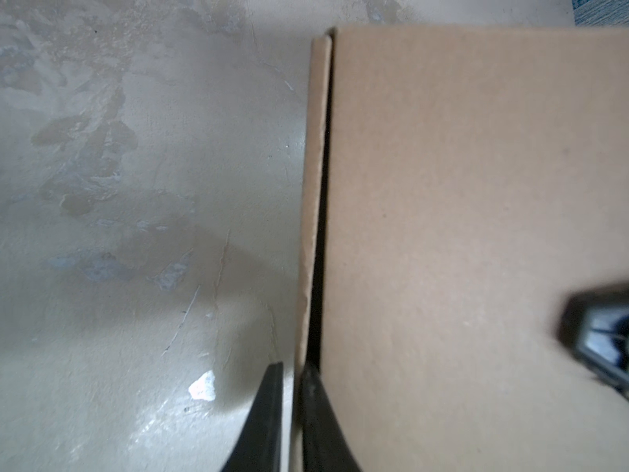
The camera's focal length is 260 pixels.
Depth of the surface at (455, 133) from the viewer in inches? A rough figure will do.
3 inches
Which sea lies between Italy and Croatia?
The Adriatic Sea lies between Italy and Croatia.
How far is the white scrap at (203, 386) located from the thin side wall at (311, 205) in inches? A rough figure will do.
6 inches
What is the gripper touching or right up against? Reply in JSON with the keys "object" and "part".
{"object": "cardboard box", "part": "edge"}
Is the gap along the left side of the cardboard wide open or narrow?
Narrow, just a slit
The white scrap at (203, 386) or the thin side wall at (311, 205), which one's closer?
the thin side wall
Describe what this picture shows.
A close view from above of a plain brown cardboard box on a worn, grey, scuffed surface, with dark gripper tips at its edge and a dark object partly in view at the right.
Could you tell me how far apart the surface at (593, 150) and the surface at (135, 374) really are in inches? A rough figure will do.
9 inches
